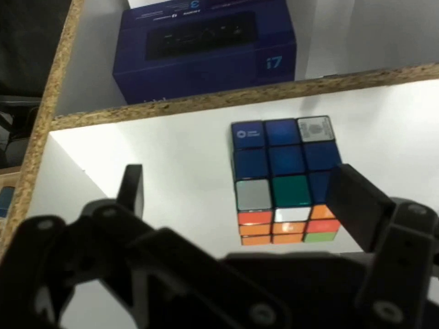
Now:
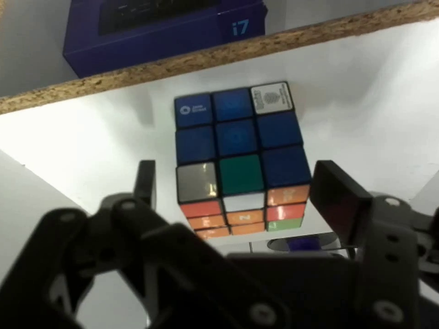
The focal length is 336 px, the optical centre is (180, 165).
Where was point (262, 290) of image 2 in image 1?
on the gripper
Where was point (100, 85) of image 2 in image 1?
[168, 109]
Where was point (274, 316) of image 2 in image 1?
on the gripper
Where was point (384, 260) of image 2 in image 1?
on the gripper
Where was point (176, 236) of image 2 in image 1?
on the gripper
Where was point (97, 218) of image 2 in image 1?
on the gripper
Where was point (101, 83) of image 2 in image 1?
[169, 108]
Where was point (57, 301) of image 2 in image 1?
on the gripper
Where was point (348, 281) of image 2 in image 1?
on the gripper
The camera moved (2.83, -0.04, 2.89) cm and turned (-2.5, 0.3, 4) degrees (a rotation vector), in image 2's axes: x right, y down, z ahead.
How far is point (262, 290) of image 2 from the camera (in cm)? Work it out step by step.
Same point in image 1: it moves with the camera, so can't triangulate
Estimated depth ≈ 7.2 cm
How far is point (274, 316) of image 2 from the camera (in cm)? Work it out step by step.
Same point in image 1: it moves with the camera, so can't triangulate
Estimated depth ≈ 6.9 cm
